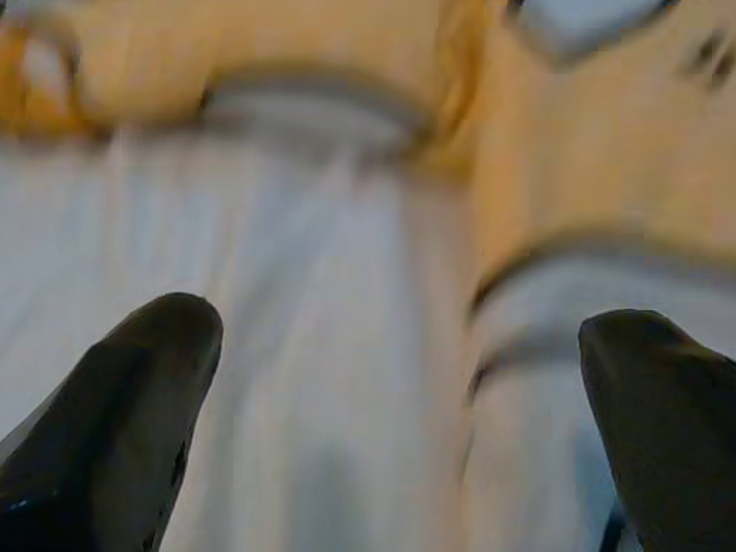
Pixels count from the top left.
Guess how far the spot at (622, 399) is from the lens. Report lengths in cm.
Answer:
The camera is 8.8 cm from the spot at (622, 399).
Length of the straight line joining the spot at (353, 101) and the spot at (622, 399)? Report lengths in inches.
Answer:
~7.6 in
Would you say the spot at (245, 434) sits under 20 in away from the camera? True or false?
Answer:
True
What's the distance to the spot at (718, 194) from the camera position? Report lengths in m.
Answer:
I'd estimate 0.184 m.
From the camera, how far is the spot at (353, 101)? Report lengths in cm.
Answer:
I'd estimate 25.2 cm.
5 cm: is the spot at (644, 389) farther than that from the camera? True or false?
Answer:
True
